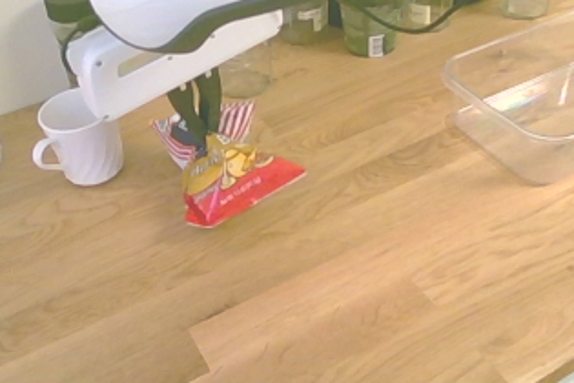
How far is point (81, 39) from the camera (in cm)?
59.2
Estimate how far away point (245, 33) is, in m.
0.676
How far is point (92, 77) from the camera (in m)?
0.601
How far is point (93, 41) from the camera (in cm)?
59.9
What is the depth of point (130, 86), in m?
0.630
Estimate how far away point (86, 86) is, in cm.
61.1
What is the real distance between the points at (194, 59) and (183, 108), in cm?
5.8
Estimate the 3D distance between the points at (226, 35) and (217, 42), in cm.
1.1
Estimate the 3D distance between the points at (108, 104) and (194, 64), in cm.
8.6
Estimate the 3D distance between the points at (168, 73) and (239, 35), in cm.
7.7
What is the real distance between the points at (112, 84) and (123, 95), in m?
0.017
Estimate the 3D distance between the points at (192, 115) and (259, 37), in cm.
10.1
